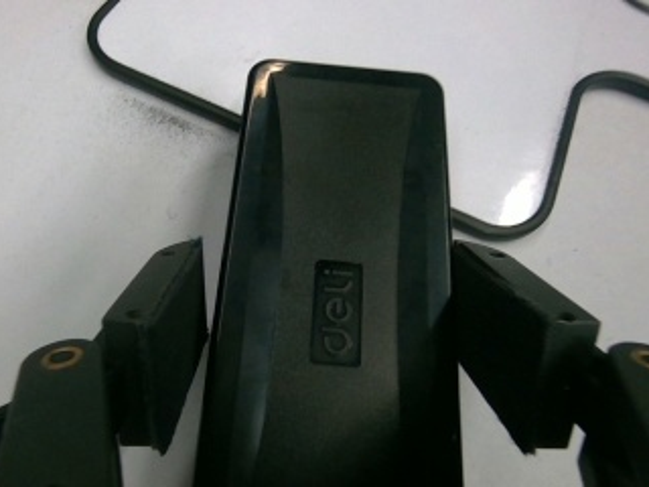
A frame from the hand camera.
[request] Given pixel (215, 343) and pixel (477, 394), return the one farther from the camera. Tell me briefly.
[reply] That would be pixel (477, 394).
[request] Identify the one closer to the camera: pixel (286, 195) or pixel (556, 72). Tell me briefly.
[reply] That's pixel (286, 195).
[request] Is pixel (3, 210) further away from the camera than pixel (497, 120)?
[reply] no
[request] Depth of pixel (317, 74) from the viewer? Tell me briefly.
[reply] That's 97 mm.
